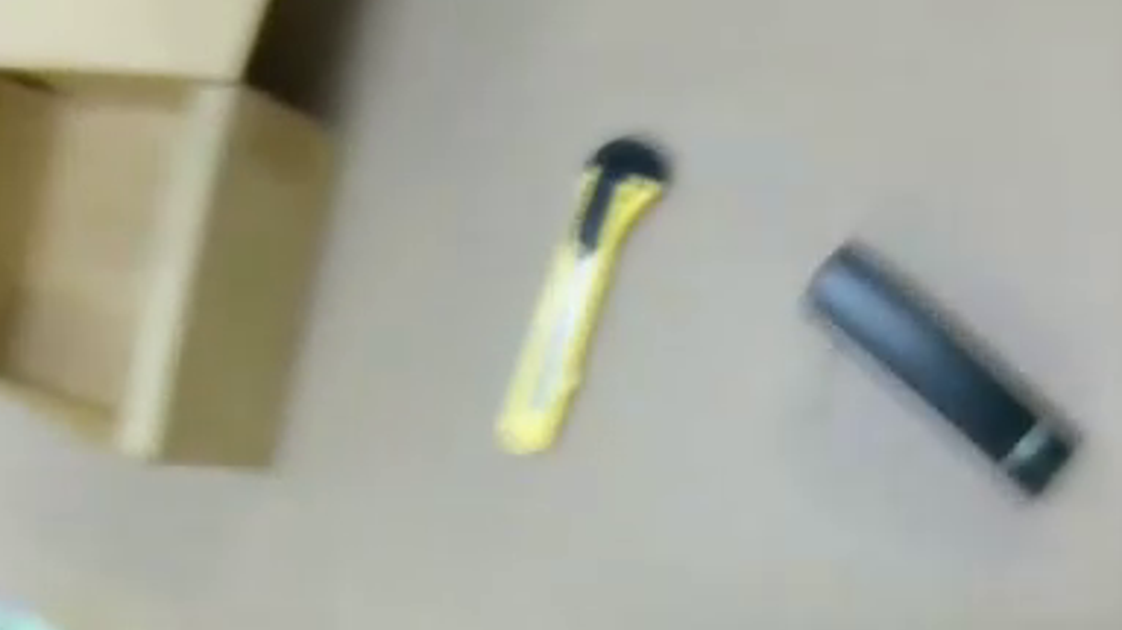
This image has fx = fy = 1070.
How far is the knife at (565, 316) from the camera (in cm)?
48.1
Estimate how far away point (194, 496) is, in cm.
58.4
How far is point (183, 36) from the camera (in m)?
0.494
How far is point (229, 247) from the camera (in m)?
0.493
